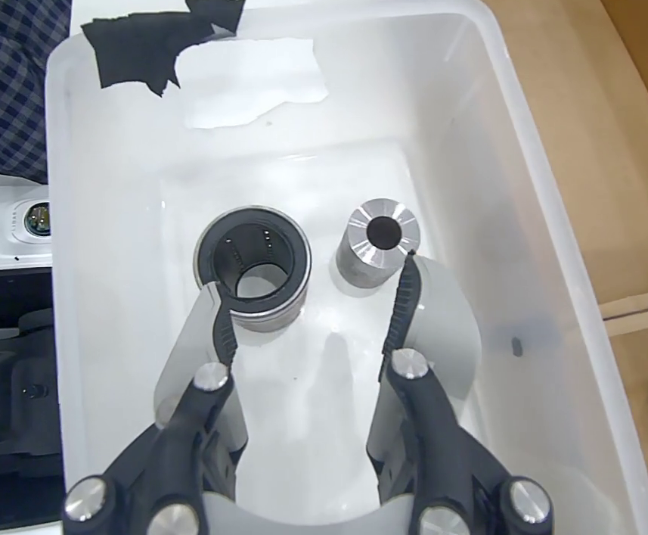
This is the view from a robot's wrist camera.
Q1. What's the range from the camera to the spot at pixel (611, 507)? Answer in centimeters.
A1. around 12.4 centimeters

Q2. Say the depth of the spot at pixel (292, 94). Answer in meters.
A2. around 0.200 meters

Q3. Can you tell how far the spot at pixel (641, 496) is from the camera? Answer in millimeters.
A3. around 116 millimeters

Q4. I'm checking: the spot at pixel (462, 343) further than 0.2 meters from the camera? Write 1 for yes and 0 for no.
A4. 0

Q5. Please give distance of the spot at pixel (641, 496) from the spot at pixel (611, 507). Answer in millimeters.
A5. around 13 millimeters

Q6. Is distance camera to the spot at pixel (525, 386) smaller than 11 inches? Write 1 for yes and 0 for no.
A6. 1

